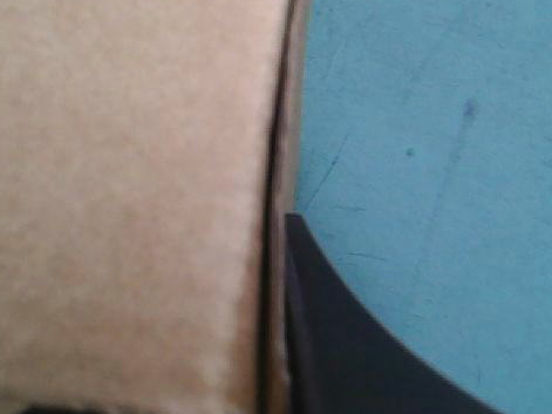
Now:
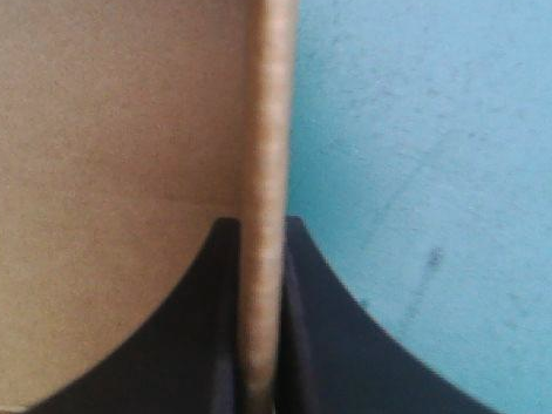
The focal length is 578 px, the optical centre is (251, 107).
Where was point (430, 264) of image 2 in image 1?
[467, 114]
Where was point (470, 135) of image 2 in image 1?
[488, 4]
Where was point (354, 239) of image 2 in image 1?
[395, 97]
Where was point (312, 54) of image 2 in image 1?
out of view
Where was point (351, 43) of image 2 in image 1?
out of view
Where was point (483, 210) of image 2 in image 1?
[508, 65]
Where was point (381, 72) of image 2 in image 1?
out of view
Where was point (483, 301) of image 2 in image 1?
[520, 145]
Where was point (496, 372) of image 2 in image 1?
[544, 212]
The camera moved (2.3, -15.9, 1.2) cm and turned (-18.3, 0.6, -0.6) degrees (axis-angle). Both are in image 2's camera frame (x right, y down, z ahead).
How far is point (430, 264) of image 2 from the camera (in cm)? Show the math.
Same point in image 1: (467, 114)
Lens distortion: small
Corrected for the turn = (467, 114) rotated by (18.3, -0.6, 0.6) degrees = (471, -74)
Disparity in y = -74 - 264 = -338 px
Pixels from centre = -74 - 107 = -181 px
Depth = (focal length · move down - pixels from centre · move ahead) / disparity = (578 · (-15.9) - (-181) · 1.2) / (-338) = (-9190.2 - (-217.2)) / (-338) = -8973 / (-338) = 26.5 cm
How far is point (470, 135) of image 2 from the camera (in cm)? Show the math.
Same point in image 1: (488, 4)
Lens distortion: small
Corrected for the turn = (488, 4) rotated by (18.3, -0.6, 0.6) degrees = (511, -202)
Disparity in y = -202 - 135 = -337 px
Pixels from centre = -202 - 107 = -309 px
Depth = (focal length · move down - pixels from centre · move ahead) / disparity = (578 · (-15.9) - (-309) · 1.2) / (-337) = (-9190.2 - (-370.8)) / (-337) = -8819.4 / (-337) = 26.2 cm
